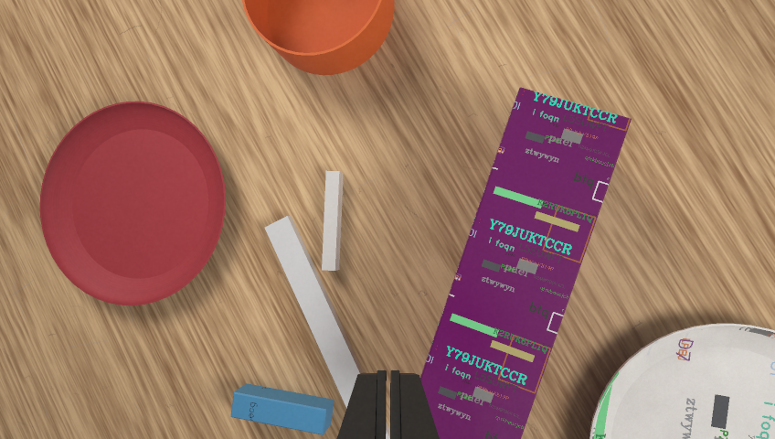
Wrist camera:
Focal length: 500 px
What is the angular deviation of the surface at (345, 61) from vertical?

1°.

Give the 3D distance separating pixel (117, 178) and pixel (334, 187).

151 mm.

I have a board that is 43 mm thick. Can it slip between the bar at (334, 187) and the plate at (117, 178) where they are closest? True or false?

True.

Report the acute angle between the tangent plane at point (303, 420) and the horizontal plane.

0°.

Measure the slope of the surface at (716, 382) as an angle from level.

0°.

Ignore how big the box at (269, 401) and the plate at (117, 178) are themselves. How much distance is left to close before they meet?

72 mm.

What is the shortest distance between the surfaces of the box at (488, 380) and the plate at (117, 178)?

144 mm.

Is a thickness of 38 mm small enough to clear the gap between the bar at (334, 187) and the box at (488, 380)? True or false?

True.

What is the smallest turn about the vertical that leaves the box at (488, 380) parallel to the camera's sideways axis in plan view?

71°.

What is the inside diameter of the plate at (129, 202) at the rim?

130 mm.

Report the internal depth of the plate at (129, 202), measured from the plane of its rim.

9 mm.

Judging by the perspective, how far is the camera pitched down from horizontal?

81°.

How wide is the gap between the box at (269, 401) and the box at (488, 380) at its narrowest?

49 mm.

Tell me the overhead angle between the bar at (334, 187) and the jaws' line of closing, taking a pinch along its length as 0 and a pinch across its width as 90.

88°.

